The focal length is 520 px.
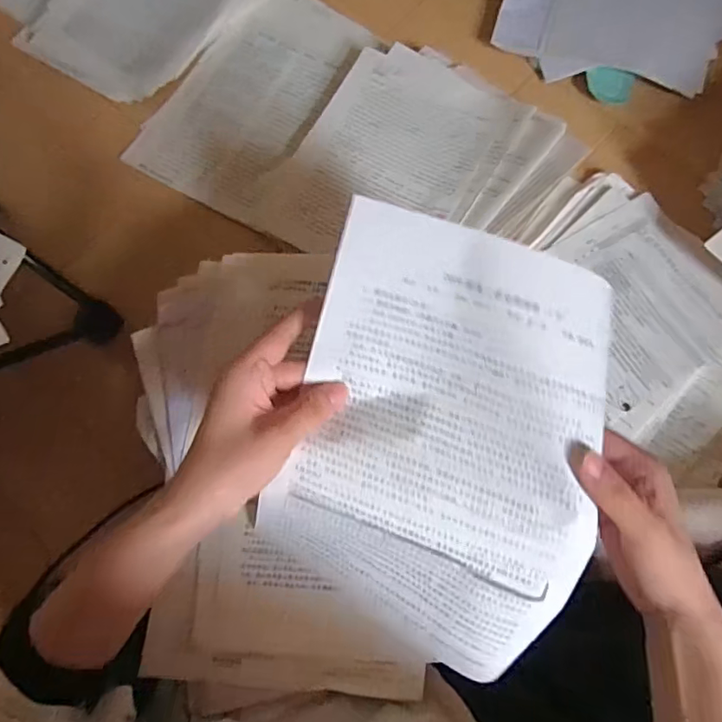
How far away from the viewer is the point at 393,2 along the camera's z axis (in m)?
0.660

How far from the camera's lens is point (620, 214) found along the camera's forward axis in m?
0.578

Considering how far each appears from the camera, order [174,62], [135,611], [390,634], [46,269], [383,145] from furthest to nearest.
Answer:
1. [174,62]
2. [383,145]
3. [46,269]
4. [390,634]
5. [135,611]

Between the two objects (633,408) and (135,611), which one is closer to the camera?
(135,611)

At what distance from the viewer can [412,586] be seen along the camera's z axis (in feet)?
1.099

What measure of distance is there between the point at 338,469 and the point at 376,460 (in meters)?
0.023

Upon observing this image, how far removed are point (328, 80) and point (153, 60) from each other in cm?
22.8

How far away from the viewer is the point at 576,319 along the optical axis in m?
0.289

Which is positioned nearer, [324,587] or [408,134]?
[324,587]

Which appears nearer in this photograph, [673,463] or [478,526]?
[478,526]

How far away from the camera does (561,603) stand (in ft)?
1.024

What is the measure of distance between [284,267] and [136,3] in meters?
0.506

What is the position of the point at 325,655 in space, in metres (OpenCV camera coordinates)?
(-0.025, 0.200, 0.367)

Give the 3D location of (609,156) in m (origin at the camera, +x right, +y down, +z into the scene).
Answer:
(0.301, -0.249, 0.609)

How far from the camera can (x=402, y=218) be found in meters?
0.282

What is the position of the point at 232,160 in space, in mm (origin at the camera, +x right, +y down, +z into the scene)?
(-154, -240, 600)

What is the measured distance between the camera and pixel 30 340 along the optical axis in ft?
1.726

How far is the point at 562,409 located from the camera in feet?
0.957

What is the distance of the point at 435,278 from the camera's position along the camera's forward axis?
291 mm

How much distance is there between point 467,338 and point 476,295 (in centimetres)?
2.5

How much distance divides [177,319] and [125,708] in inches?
10.20

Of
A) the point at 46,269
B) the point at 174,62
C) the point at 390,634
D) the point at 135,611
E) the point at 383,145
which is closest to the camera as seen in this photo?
the point at 135,611

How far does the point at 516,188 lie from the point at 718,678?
443mm
